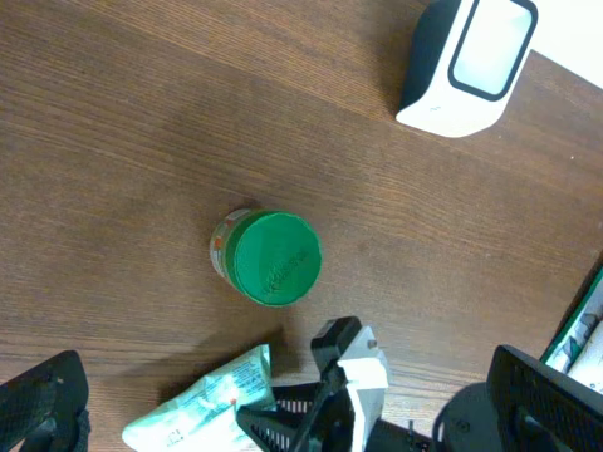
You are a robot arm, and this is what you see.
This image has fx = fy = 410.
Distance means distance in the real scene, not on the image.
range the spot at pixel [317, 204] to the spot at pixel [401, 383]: 21.7 centimeters
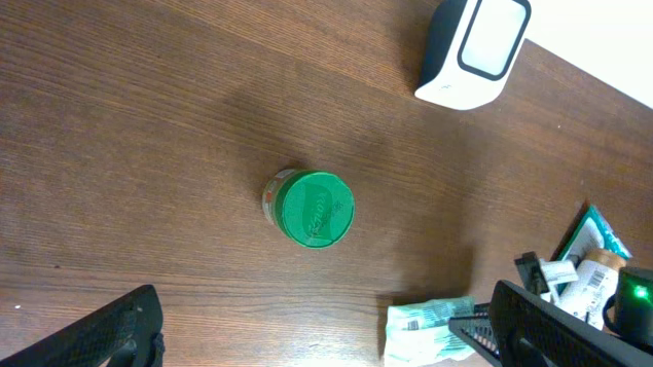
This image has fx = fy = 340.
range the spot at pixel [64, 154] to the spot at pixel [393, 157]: 32.5 centimeters
